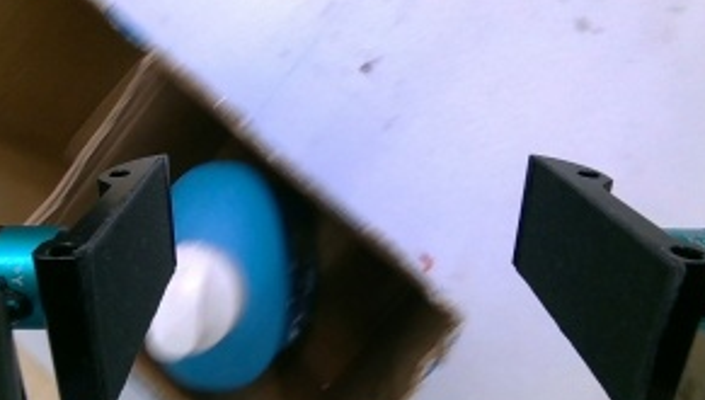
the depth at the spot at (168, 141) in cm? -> 25.5 cm
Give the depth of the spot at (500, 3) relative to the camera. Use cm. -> 36.0 cm
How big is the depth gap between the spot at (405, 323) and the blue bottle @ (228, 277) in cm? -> 12.4 cm
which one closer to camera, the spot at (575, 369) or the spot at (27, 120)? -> the spot at (27, 120)
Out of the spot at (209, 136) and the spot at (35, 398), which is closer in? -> the spot at (209, 136)
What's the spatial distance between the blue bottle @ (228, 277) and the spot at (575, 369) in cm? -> 26.9 cm
